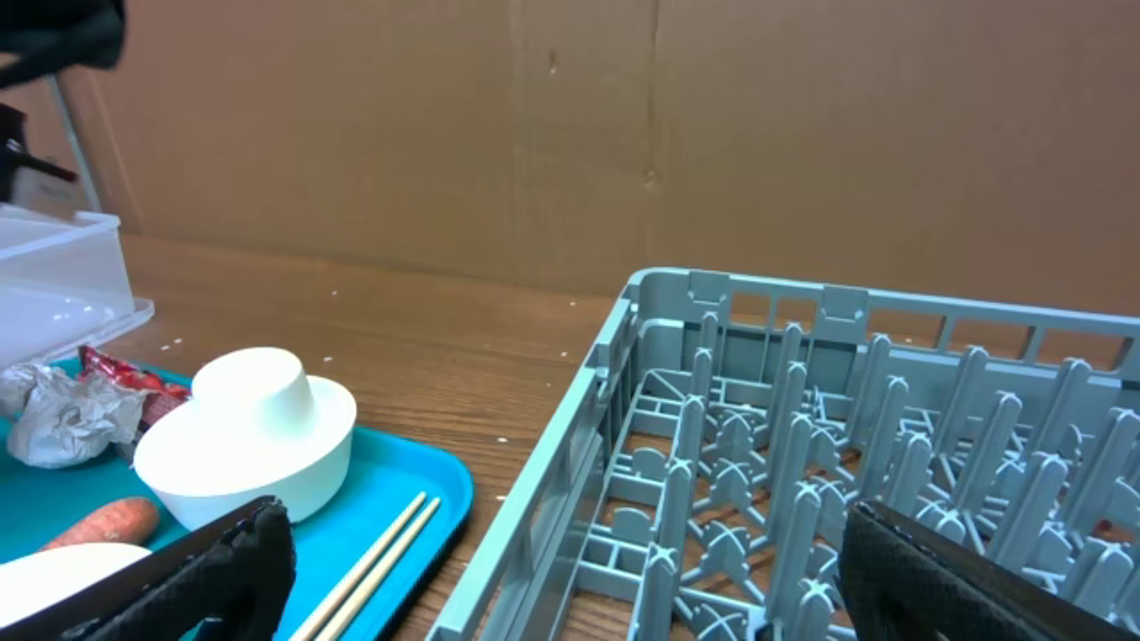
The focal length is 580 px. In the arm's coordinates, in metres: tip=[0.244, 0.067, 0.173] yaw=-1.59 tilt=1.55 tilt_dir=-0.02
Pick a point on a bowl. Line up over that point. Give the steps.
Bowl: at (255, 438)
Going straight down, the gripper lands: below the picture
Offset right in the picture ≈ -0.173 m
Offset up in the picture ≈ 0.186 m
Picture right, in the arm's axes = (cos(yaw), sin(yaw)) = (cos(-1.59), sin(-1.59)) = (-0.019, -1.000)
Picture up, in the arm's axes = (-sin(yaw), cos(yaw)) = (1.000, -0.019)
Move = offset right × picture right + offset up × picture up = -0.173 × (-0.019, -1.000) + 0.186 × (1.000, -0.019) = (0.189, 0.169) m
Goal = tip + move = (0.244, 0.067) + (0.189, 0.169) = (0.433, 0.236) m
Distance to move = √(0.189² + 0.169²) = 0.254 m
Lined up before moving (within 0.02 m)? 0.254 ≥ 0.02, so no
